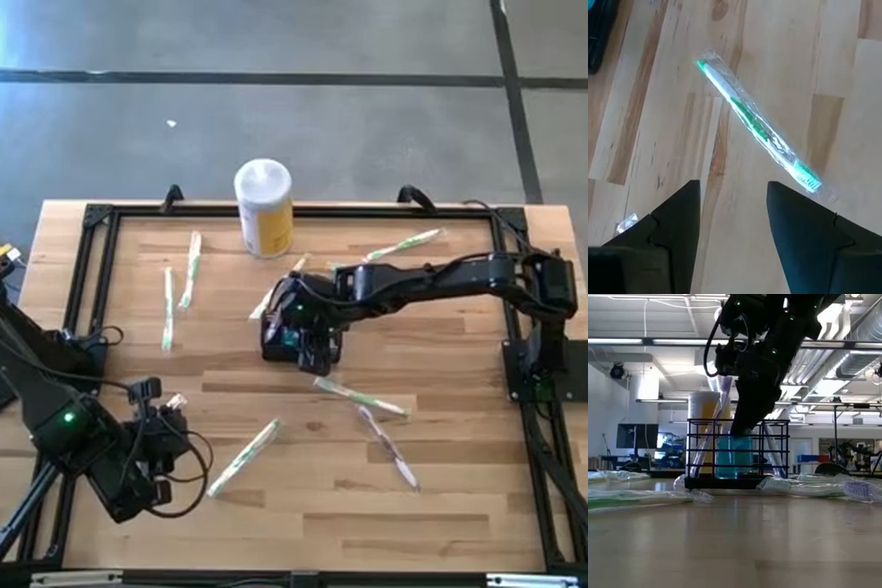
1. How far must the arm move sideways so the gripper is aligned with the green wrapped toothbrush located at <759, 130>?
The horizontal offset in the image from the tool tip to the green wrapped toothbrush located at <759, 130> is 4 cm to the right.
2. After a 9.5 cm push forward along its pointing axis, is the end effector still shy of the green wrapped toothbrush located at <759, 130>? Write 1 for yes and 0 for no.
1
